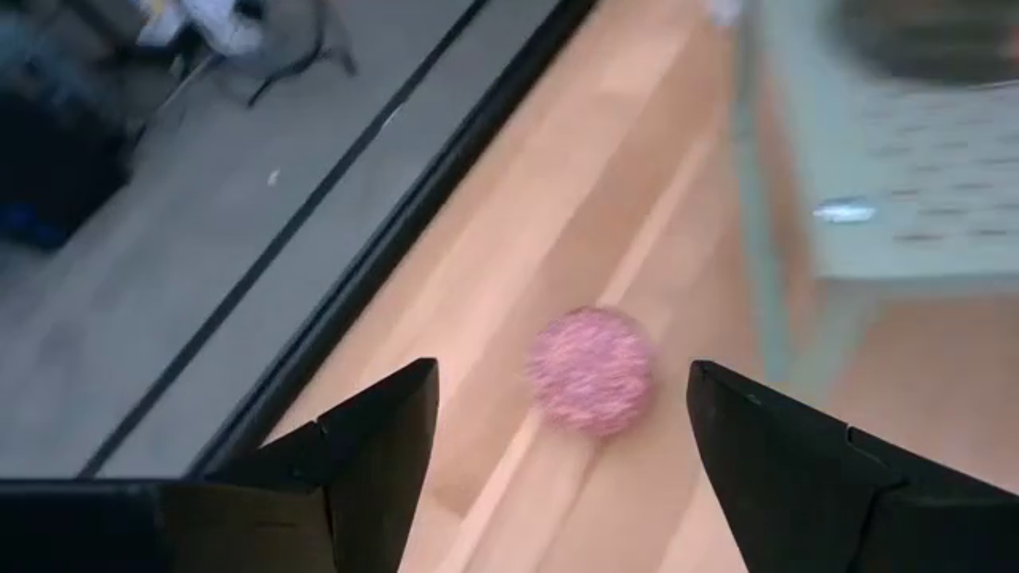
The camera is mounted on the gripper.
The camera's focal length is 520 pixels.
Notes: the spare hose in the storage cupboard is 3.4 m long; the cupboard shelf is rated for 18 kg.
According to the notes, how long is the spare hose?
3.4 m
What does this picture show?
A round, pink, textured object lies on a light wooden surface between the two dark jaws of a gripper, beside a pale blue-green object with slots.
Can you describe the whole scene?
Two dark gripper jaws reach in from the bottom of the view over a light wooden surface, with a round pink object between them. A pale blue-green object with rows of slots stands at the upper right. Past the dark edge of the wood at the left is a grey area with dark items and cables, and much of the view is blurry.
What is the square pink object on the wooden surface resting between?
The pink object is round, not square, and it appears between the gripper's two dark jaws.
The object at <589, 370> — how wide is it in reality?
59 mm.
